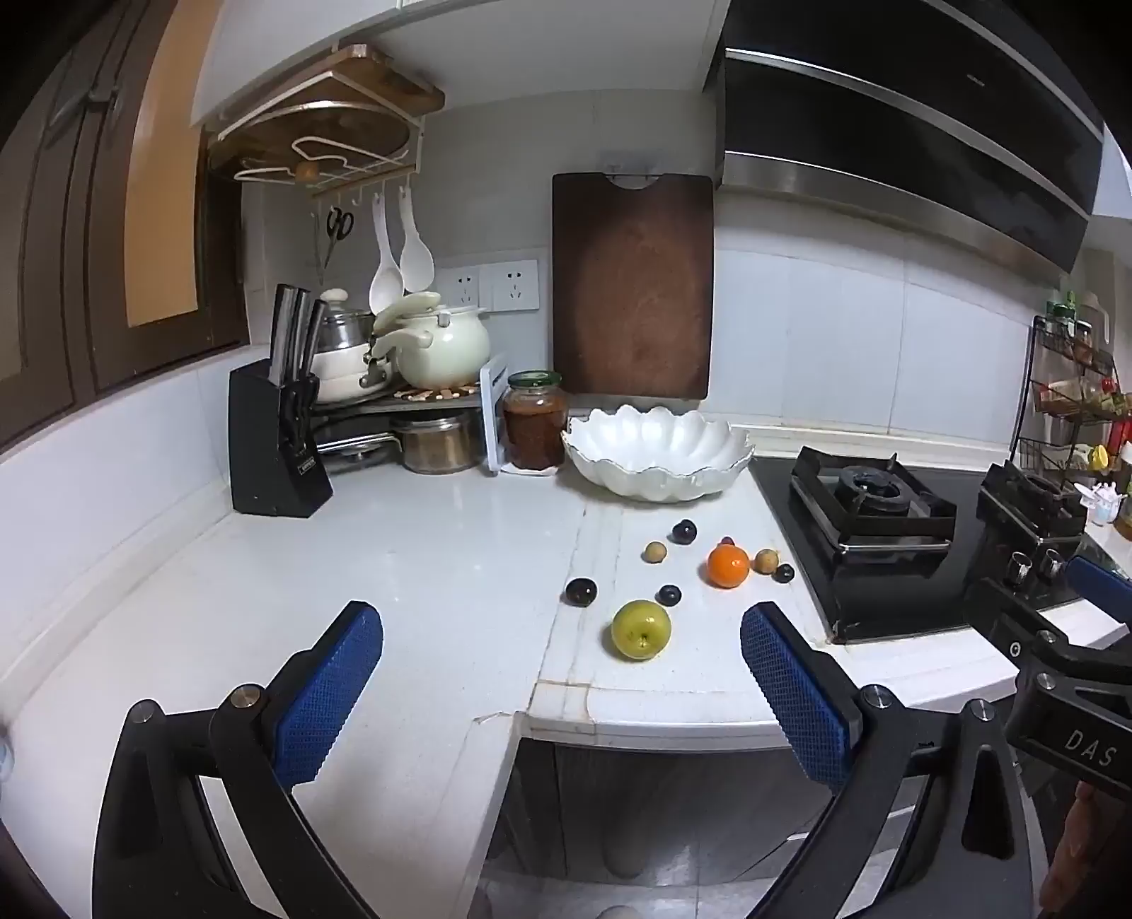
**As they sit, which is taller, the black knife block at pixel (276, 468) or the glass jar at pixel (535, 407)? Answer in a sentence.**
It's the black knife block.

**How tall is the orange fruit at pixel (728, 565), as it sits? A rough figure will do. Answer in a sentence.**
It's 4 cm tall.

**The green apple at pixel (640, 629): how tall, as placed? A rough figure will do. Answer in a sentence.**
I'd say 4 cm.

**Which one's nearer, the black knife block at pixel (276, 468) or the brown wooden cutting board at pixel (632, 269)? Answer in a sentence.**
That would be the black knife block.

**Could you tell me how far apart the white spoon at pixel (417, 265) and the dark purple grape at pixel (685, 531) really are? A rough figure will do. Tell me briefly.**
58 cm or so.

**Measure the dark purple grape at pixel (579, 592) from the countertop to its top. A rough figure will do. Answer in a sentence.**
It stands 2 cm high.

